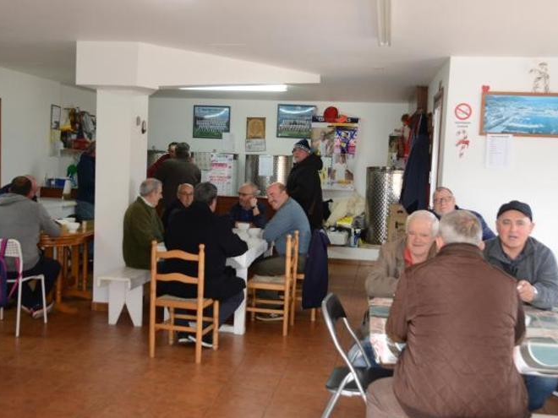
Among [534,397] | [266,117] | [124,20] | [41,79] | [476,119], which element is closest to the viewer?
[534,397]

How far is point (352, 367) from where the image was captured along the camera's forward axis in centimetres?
315

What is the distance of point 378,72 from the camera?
23.9ft

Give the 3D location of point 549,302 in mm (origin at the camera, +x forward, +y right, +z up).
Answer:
(3728, 1504, -521)

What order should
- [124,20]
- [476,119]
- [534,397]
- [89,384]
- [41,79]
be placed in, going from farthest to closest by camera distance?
[41,79] → [476,119] → [124,20] → [89,384] → [534,397]

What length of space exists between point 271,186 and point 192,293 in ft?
5.56

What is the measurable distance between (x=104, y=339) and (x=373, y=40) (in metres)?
3.30

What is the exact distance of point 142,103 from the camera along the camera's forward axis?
6.70m

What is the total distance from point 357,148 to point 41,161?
4.84 m

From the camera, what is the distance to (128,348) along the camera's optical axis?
5.19m

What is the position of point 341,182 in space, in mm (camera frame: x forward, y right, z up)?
(10604, 989, 418)

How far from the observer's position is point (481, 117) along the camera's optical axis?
6.13m

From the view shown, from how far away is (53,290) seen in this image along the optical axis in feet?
22.0

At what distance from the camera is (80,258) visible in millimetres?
8049

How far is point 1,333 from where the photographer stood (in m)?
5.42

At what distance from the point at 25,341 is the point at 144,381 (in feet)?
4.56

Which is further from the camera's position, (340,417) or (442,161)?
(442,161)

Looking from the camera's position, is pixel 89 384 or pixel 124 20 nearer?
pixel 89 384

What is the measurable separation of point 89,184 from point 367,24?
451 centimetres

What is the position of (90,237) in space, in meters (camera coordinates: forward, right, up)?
(6.81, -1.96, -0.30)

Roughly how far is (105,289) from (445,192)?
3.34m

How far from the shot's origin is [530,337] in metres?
2.95

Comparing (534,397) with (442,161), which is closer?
(534,397)
